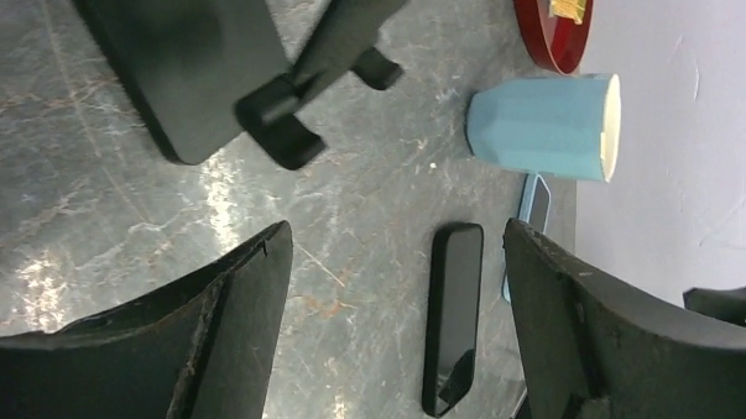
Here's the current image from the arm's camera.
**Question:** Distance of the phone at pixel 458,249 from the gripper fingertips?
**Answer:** 0.246m

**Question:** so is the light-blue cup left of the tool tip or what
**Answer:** no

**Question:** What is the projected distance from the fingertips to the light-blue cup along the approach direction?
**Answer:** 0.172m

